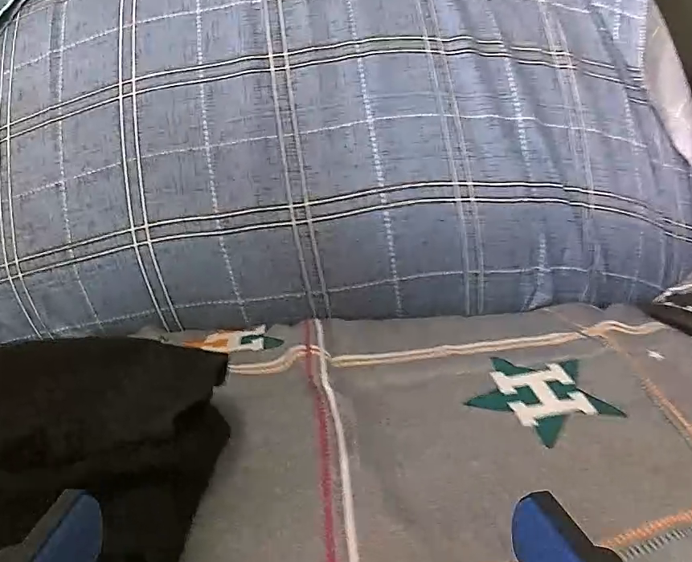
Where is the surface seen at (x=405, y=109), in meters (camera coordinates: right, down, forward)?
(0.059, -0.168, 0.463)

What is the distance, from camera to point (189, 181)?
456mm

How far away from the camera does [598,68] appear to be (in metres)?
0.477

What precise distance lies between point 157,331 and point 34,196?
20.3cm

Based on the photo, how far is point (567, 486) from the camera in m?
0.234

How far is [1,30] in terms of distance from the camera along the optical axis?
16.94 inches

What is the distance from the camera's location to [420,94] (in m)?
0.463

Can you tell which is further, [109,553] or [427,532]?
[427,532]

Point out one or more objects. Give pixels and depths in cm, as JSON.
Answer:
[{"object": "pants", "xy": [68, 429], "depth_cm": 20.2}]

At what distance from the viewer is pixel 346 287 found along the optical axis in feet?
1.572

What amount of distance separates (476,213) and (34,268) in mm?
455

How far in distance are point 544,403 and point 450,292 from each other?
199 mm

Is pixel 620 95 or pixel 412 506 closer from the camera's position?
pixel 412 506

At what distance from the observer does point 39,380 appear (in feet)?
0.816

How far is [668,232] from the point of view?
0.491m

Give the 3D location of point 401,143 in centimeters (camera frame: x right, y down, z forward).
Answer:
(5.4, -13.3, 46.3)

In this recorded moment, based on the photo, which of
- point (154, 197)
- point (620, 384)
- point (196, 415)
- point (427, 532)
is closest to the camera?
point (427, 532)

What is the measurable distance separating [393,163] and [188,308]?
0.245 metres
